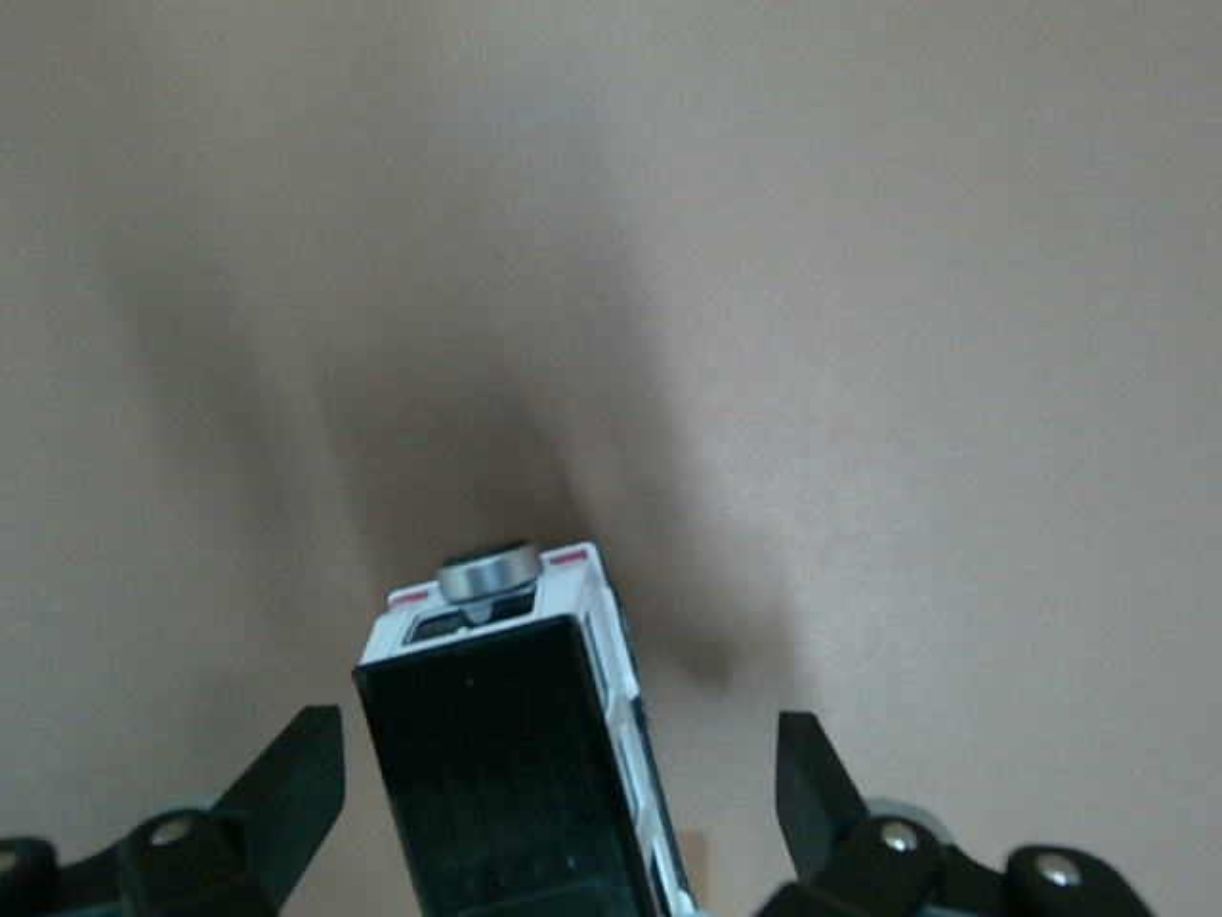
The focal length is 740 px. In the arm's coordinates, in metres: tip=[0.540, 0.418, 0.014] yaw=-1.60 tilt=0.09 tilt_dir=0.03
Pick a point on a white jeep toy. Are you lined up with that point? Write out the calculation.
White jeep toy: pixel (510, 755)
Where the gripper would land: (567, 730)
Offset right in the picture ≈ -0.007 m
Offset up in the picture ≈ 0.011 m (measured in the arm's xy plane; from this camera angle, the point appears below the landing spot)
Picture right, in the arm's axes = (cos(yaw), sin(yaw)) = (cos(-1.60), sin(-1.60)) = (-0.029, -1.000)
Picture up, in the arm's axes = (-sin(yaw), cos(yaw)) = (1.000, -0.029)
Move = offset right × picture right + offset up × picture up = -0.007 × (-0.029, -1.000) + 0.011 × (1.000, -0.029) = (0.011, 0.007) m
New position = tip + move = (0.540, 0.418) + (0.011, 0.007) = (0.551, 0.425) m
Length of the move = √(0.011² + 0.007²) = 0.013 m
Lined up (within 0.02 m)? 0.013 < 0.02, so yes
